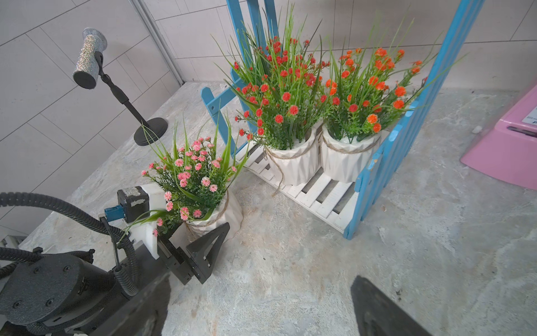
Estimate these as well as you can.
Along the gripper's pointing direction, the white ribbed pot at 228,212 lies ahead of the fingertips by 19.5cm.
